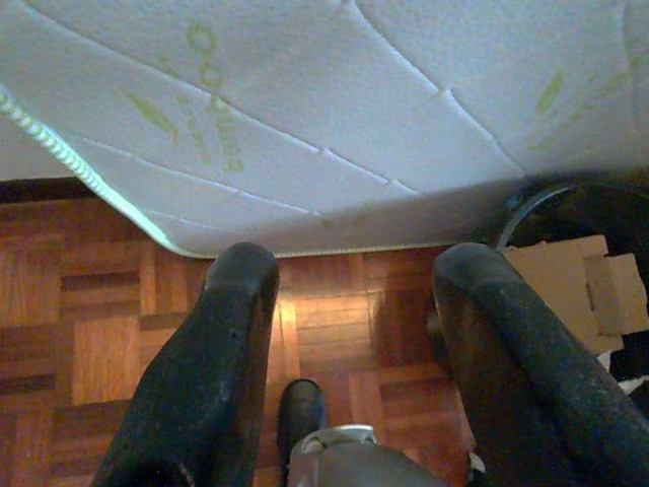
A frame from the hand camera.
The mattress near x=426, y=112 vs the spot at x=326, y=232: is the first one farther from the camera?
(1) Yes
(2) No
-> (2) No
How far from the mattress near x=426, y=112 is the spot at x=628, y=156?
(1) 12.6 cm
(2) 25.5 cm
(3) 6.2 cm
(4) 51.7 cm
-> (2) 25.5 cm
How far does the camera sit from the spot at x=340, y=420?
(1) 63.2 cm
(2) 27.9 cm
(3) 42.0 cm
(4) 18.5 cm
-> (1) 63.2 cm
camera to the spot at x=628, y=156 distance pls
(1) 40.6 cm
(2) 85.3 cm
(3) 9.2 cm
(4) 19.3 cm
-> (1) 40.6 cm
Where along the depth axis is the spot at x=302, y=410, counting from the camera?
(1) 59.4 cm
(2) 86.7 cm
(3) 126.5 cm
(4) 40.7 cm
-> (1) 59.4 cm
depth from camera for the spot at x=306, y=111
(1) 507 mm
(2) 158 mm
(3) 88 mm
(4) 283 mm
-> (4) 283 mm
